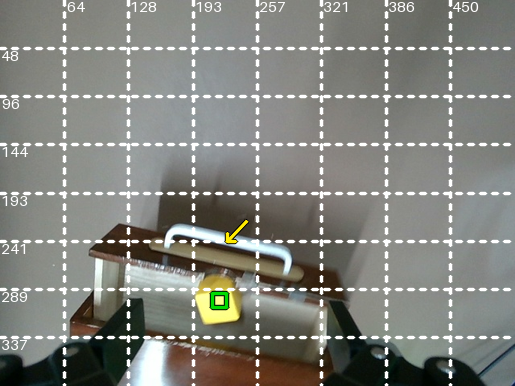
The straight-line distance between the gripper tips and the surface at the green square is 10.6 inches.
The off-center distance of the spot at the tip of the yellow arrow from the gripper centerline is 1.1 inches left.
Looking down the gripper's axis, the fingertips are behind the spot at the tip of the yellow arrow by 9.5 inches.
